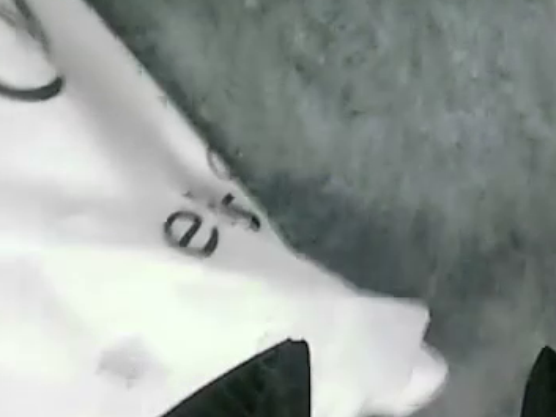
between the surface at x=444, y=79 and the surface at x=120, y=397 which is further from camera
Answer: the surface at x=120, y=397
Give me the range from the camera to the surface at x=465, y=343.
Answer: 7.7 inches
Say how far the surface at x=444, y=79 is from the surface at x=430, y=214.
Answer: 1.4 inches
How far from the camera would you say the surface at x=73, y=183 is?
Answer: 7.1 inches
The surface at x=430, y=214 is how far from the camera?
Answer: 7.1 inches
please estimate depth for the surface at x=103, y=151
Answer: 7.0 inches
